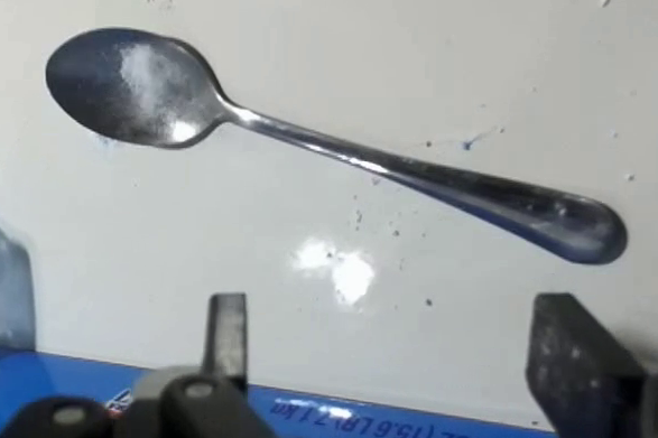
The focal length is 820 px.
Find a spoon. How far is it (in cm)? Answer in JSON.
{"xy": [131, 82], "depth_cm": 28.4}
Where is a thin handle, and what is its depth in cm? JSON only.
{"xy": [565, 222], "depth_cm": 22.6}
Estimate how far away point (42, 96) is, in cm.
30.7
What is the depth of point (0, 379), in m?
0.342
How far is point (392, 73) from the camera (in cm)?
23.5
